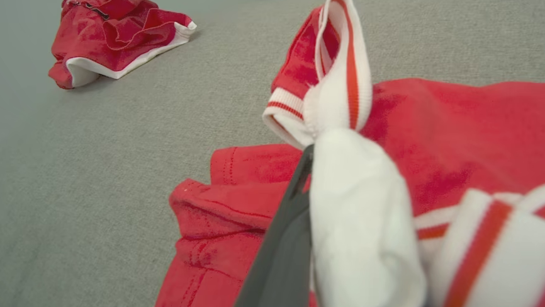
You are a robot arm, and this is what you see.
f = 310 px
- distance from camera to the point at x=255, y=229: 189 mm
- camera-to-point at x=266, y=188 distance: 194 mm
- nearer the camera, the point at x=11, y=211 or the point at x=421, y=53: The point at x=421, y=53
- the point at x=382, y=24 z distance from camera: 277 mm
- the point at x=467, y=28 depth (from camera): 228 mm
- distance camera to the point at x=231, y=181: 213 mm
